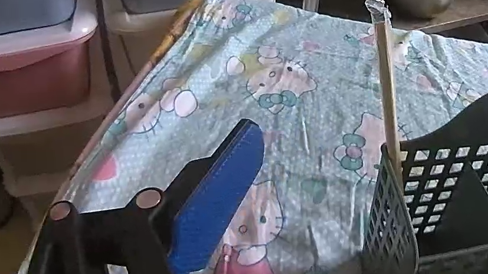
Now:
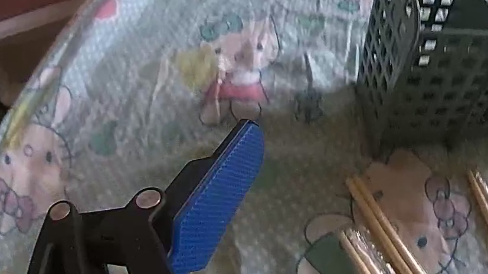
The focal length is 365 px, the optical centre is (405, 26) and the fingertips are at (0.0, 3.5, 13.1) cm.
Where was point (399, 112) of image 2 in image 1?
out of view
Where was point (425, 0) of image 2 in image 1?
[426, 189]
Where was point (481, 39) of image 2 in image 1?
[481, 251]
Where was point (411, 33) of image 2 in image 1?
[411, 260]
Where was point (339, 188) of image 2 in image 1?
out of view
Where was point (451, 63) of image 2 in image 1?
[452, 269]
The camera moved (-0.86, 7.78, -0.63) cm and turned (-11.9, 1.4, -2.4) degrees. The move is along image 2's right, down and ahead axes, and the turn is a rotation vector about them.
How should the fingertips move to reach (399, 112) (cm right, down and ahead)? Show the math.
In image 1: out of view, so can't triangulate
Depth by eye ≈ 21.5 cm
Right of the camera = (x − centre x) × depth ÷ focal length = (399 − 405) × 21.5 ÷ 365 = -0.4 cm
Down from the camera = (y − centre y) × depth ÷ focal length = (112 − 26) × 21.5 ÷ 365 = 5.1 cm
Offset = (right, down, depth) − fingertips = (-0.4, 5.1, 21.5) − (0.0, 3.5, 13.1) = (-0.4, 1.6, 8.4) cm
Between the fingers? no
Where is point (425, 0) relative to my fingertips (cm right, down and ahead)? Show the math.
In image 1: (426, 189)
Lens distortion: too large to triangulate
Depth by eye ≈ 25.7 cm
Right of the camera = (x − centre x) × depth ÷ focal length = (425 − 405) × 25.7 ÷ 365 = 1.4 cm
Down from the camera = (y − centre y) × depth ÷ focal length = (0 − 26) × 25.7 ÷ 365 = -1.8 cm
Offset = (right, down, depth) − fingertips = (1.4, -1.8, 25.7) − (0.0, 3.5, 13.1) = (1.4, -5.3, 12.6) cm
Between the fingers? no
